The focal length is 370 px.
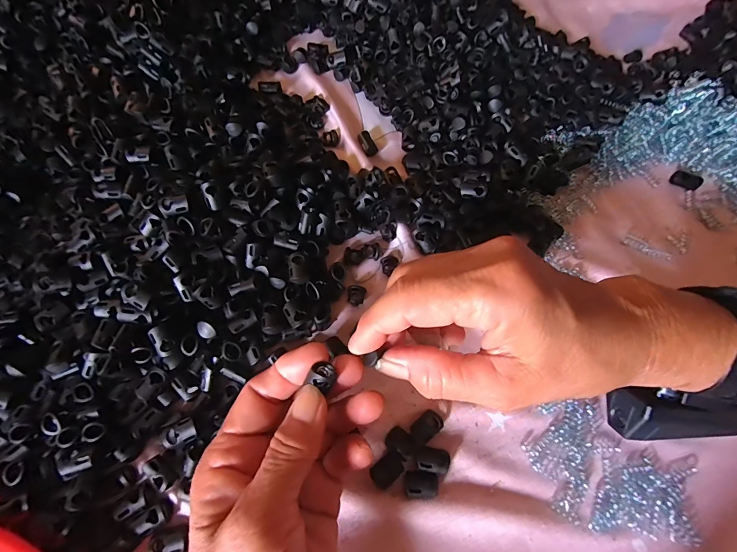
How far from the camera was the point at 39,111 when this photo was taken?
289 mm

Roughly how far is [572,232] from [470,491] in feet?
0.66

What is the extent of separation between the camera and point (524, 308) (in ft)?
0.48

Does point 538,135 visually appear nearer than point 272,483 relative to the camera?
No

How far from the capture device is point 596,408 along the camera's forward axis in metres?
0.24

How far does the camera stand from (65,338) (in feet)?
0.76

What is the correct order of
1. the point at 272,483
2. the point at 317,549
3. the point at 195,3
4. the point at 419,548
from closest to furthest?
the point at 272,483 < the point at 317,549 < the point at 419,548 < the point at 195,3

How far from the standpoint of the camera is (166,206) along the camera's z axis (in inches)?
9.71

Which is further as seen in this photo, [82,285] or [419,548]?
[82,285]

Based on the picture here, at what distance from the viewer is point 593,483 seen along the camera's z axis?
0.23 metres

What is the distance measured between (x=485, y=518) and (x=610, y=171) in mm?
280

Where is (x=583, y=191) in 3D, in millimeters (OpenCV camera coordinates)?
(173, -68, 295)

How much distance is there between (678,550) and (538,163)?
0.27 metres

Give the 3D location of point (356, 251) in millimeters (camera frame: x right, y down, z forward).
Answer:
(-9, -18, 276)

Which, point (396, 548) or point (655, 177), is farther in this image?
point (655, 177)

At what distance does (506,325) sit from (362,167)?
0.20 metres

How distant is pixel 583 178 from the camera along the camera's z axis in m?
0.30

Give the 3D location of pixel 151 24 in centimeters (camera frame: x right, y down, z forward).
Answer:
(-17.5, -20.3, 29.6)

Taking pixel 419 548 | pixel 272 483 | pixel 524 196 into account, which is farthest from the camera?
pixel 524 196

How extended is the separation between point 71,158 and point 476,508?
0.37 metres

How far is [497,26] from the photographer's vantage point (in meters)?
0.32

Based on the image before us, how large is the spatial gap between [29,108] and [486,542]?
45.0 cm

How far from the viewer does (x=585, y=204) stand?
0.29 meters
